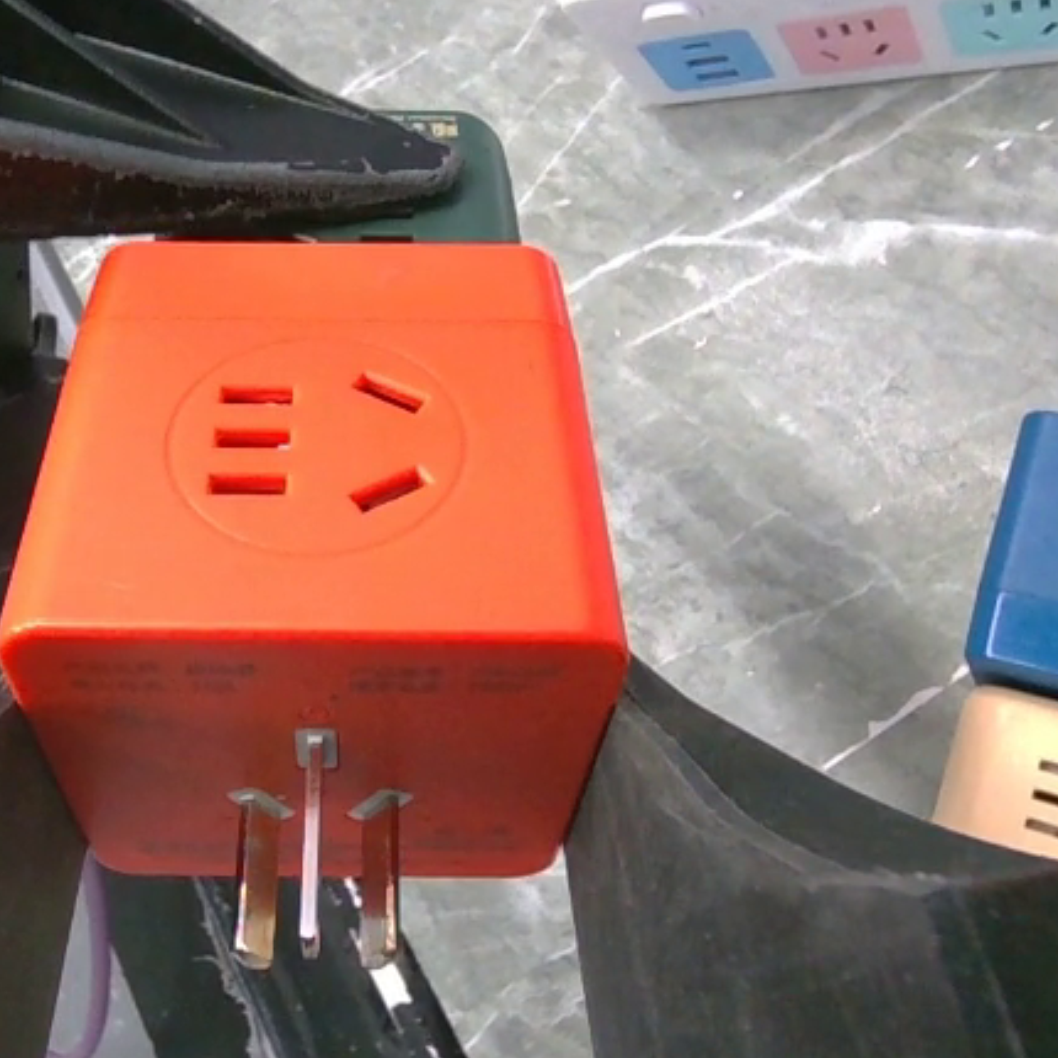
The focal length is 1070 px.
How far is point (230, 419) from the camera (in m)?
0.11
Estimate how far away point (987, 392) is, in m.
0.29
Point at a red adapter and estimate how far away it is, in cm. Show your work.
Position in the image: (311, 638)
Endpoints: (6, 601), (619, 605)
Apparent size = √((619 - 6)² + (605 - 601)²) = 613 px
Real size ≈ 5.7 cm
Distance from the camera = focal length · real size / apparent size = 1070 · 5.7 / 613 = 9.9 cm
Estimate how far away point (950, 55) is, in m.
0.30
